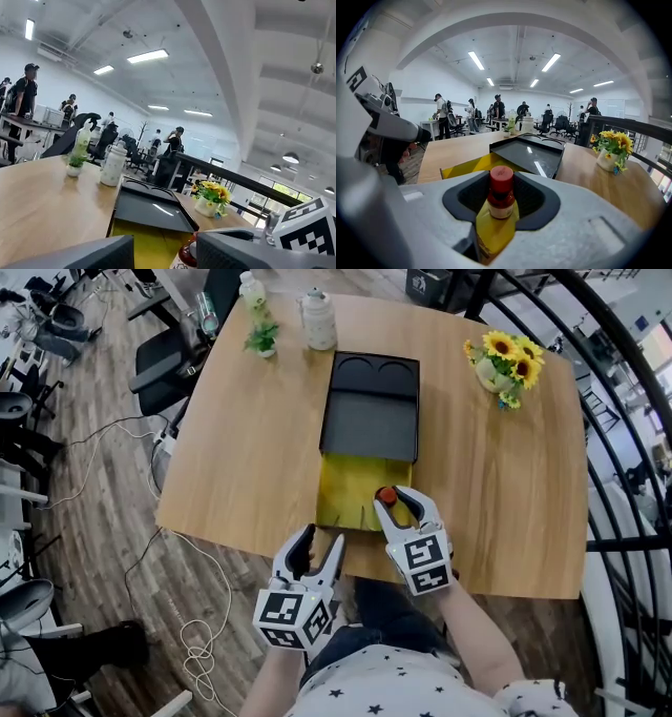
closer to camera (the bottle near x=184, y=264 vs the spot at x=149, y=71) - the bottle near x=184, y=264
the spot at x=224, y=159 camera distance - 16 ft
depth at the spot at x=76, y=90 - 15 ft
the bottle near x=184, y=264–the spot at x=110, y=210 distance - 1 ft
